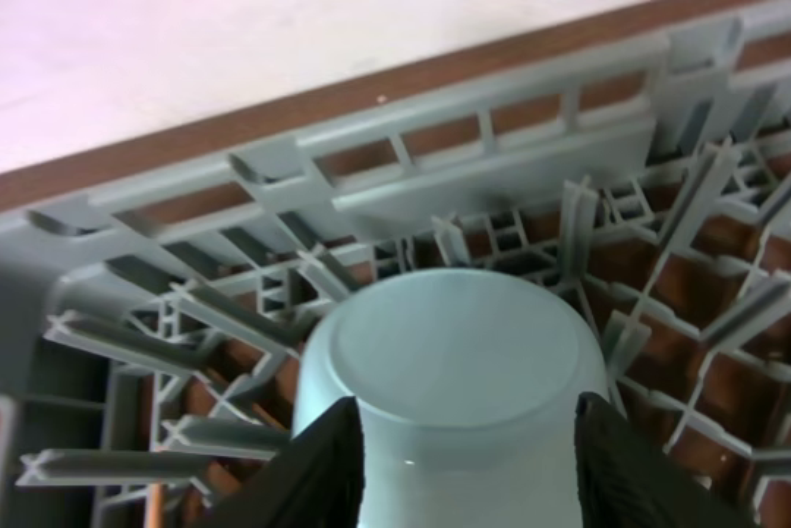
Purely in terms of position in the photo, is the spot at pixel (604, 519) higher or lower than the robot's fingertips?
lower

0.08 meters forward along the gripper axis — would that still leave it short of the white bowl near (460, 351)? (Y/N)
N

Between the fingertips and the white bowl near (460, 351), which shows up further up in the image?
the white bowl near (460, 351)

